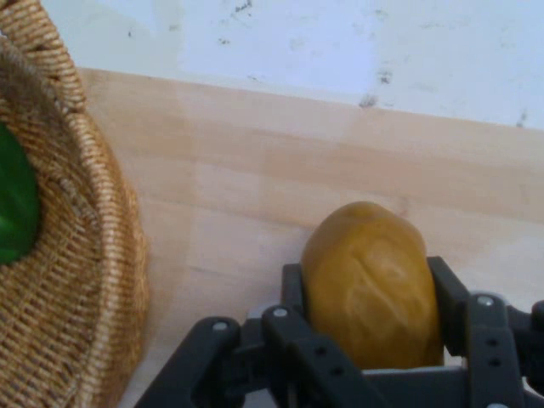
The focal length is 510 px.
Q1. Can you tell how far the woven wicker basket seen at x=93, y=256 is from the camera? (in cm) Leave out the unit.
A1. 27

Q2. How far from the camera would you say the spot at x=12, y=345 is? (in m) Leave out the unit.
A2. 0.27

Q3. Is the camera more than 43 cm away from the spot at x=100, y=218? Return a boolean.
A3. false

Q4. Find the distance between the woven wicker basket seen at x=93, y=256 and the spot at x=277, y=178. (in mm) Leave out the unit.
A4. 105

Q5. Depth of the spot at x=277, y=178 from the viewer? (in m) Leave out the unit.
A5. 0.27

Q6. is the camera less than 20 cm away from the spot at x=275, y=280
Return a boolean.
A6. false

